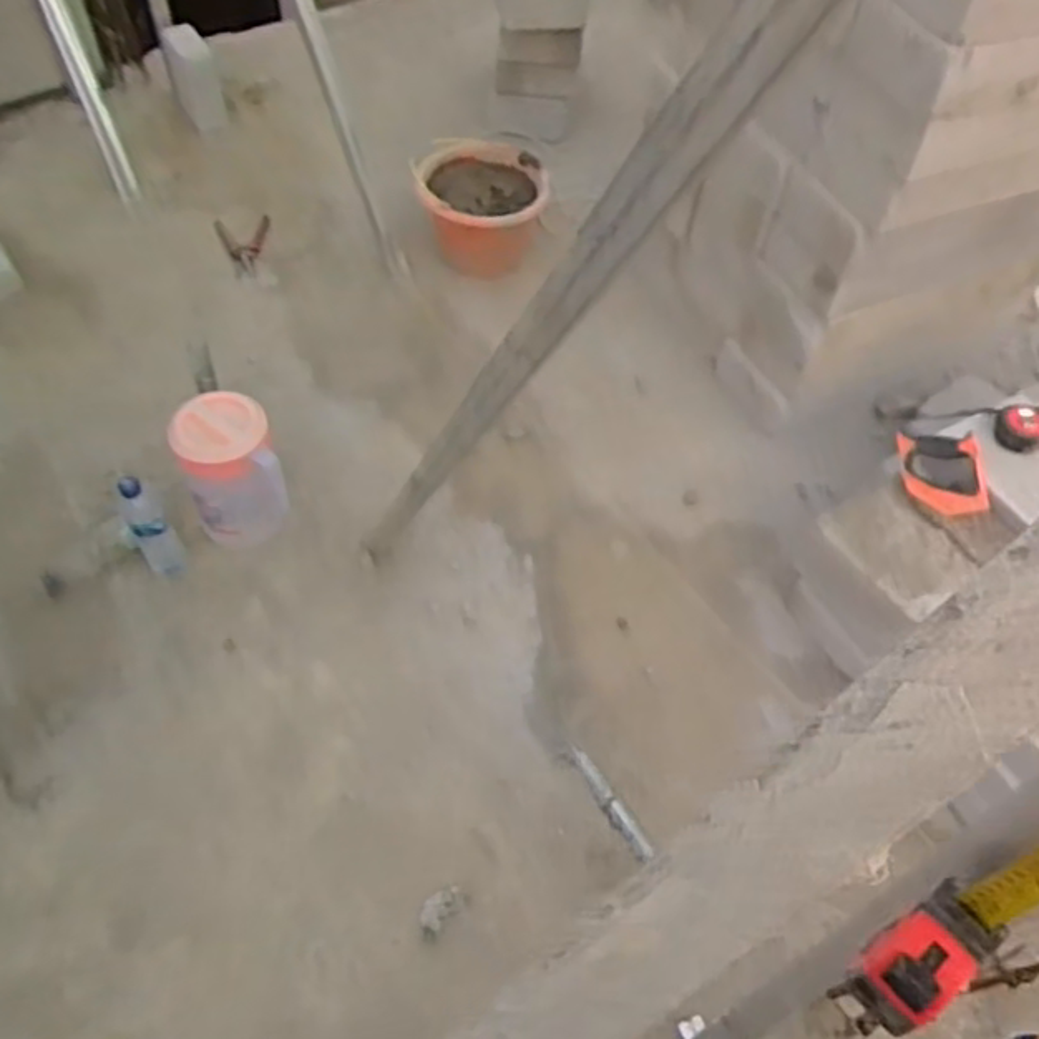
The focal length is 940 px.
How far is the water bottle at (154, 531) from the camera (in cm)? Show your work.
Opposite edges: (121, 476), (174, 574)
Real size ≈ 18.2 cm
Size in pixels = √((174 − 121)² + (574 − 476)²) = 111 px
Depth = focal length × real size ÷ size in pixels = 940 × 18.2 ÷ 111 = 154.1 cm
